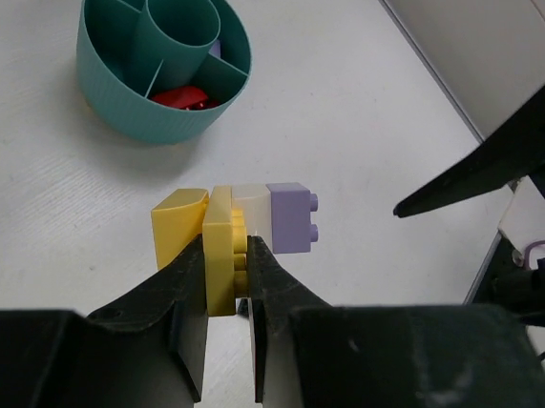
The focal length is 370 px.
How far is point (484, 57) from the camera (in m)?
0.66
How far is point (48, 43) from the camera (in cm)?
35.8
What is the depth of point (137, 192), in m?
0.36
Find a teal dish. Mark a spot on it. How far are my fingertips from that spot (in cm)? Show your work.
Where the fingertips would meet: at (227, 242), depth ≈ 14.9 cm
Teal dish: at (116, 111), depth ≈ 31.4 cm
Ahead = object depth - fingertip depth = 31.4 - 14.9 = 16.5 cm
Right of the fingertips ≈ -10.0 cm
Down from the fingertips ≈ -9.3 cm
Total distance = sqrt(ahead^2 + right^2 + down^2) = sqrt(16.5^2 + (-10.0)^2 + (-9.3)^2) = 21.4 cm
